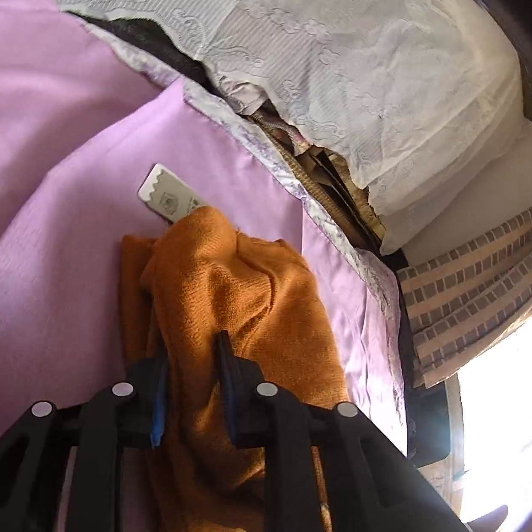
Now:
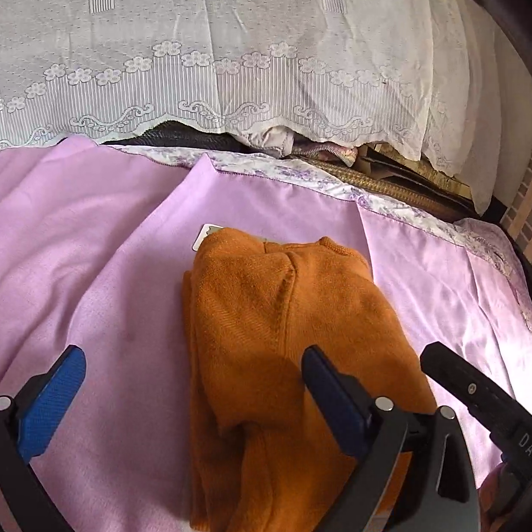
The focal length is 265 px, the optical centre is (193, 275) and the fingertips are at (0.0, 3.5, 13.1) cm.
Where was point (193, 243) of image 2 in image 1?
[140, 186]
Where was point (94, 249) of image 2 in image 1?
[8, 158]
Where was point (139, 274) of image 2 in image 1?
[72, 222]
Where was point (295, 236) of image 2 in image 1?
[241, 216]
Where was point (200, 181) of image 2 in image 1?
[167, 107]
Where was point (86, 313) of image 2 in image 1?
out of view
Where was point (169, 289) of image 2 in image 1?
[105, 251]
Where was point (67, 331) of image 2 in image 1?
out of view
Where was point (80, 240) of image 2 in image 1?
out of view
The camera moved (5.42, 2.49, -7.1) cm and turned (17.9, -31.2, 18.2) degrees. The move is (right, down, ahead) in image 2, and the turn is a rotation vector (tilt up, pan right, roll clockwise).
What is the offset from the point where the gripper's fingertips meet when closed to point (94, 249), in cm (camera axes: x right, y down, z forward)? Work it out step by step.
In image 1: (8, 158)
Lens distortion: too large to triangulate
Depth by eye ≈ 22.5 cm
Right of the camera ≈ -8.8 cm
Down from the camera ≈ -2.4 cm
From the fingertips = (right, down, depth) - fingertips = (-8.8, -2.4, 22.5) - (0.0, 3.5, 13.1) = (-8.8, -5.9, 9.4) cm
Between the fingers? no
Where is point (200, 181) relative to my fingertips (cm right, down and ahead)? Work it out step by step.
In image 1: (167, 107)
Lens distortion: too large to triangulate
Depth by eye ≈ 31.7 cm
Right of the camera ≈ 1.0 cm
Down from the camera ≈ -11.8 cm
From the fingertips = (right, down, depth) - fingertips = (1.0, -11.8, 31.7) - (0.0, 3.5, 13.1) = (1.0, -15.3, 18.6) cm
Between the fingers? no
